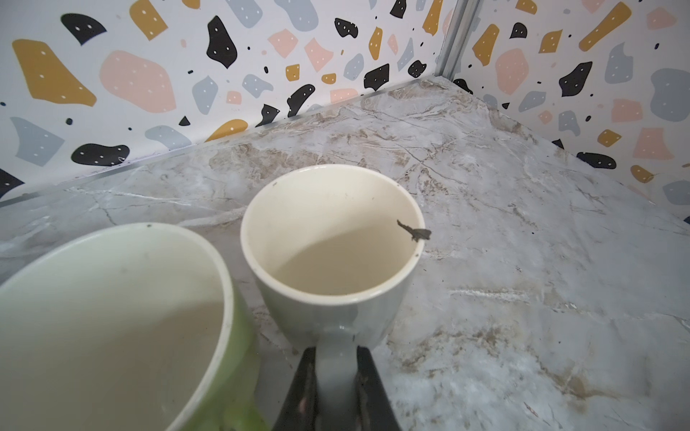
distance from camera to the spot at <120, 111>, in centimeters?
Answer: 25.8 cm
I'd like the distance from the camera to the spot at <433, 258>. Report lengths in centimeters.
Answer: 22.3 cm
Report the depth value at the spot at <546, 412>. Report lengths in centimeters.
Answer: 16.2 cm
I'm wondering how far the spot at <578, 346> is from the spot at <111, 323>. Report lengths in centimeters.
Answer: 30.4 cm
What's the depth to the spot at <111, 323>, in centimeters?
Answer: 11.1 cm
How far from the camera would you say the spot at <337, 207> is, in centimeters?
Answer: 14.0 cm
